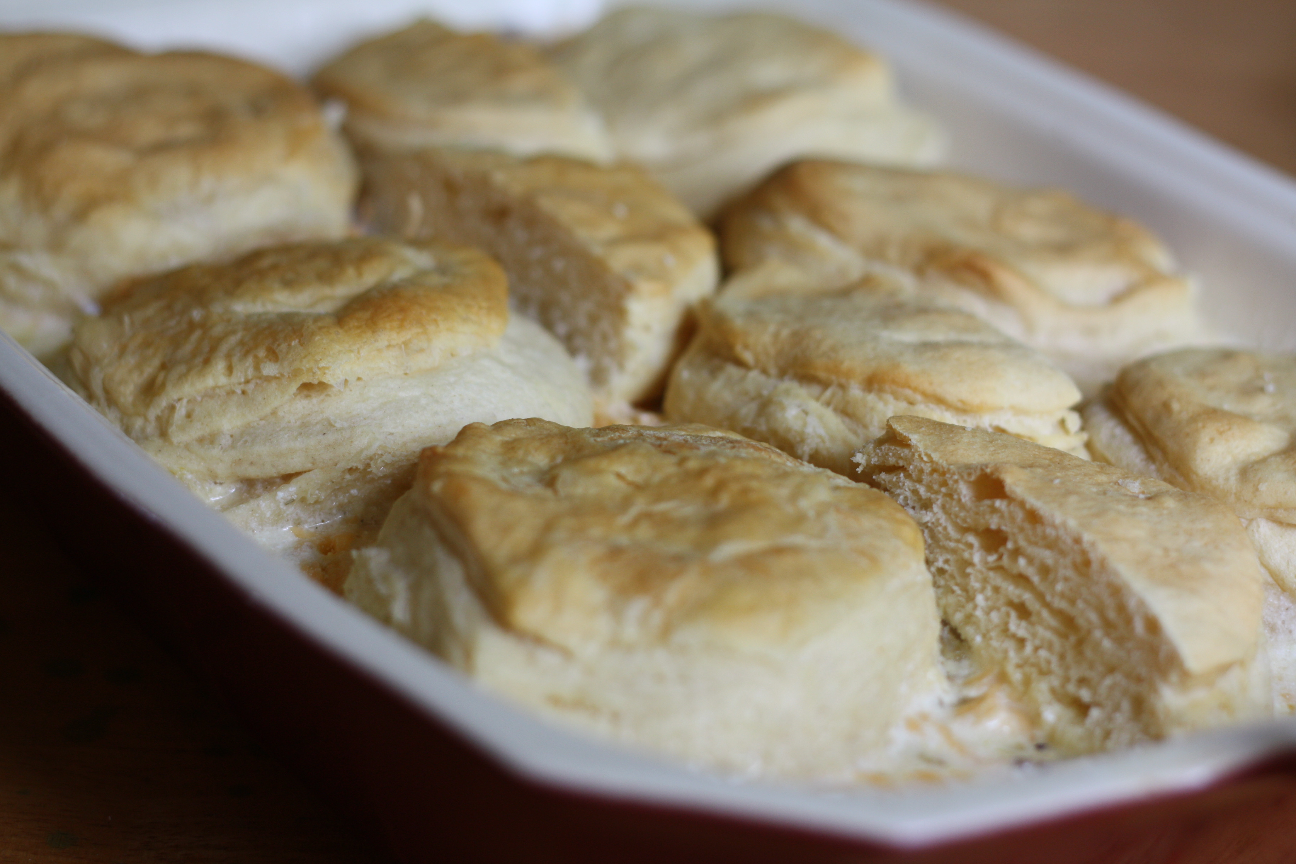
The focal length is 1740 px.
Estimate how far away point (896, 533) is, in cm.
23.3
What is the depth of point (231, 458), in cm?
25.9
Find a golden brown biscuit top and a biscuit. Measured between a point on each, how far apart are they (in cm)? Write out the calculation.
Golden brown biscuit top: pixel (660, 533), depth ≈ 22.3 cm
Biscuit: pixel (663, 591), depth ≈ 21.4 cm
Gap across the image ≈ 0.7 cm
Depth gap = 22.3 − 21.4 = 0.9 cm
Straight-line distance = √(gap across the image² + depth gap²) = √(0.7² + 0.9²) = 1.1 cm
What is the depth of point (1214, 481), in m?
0.266
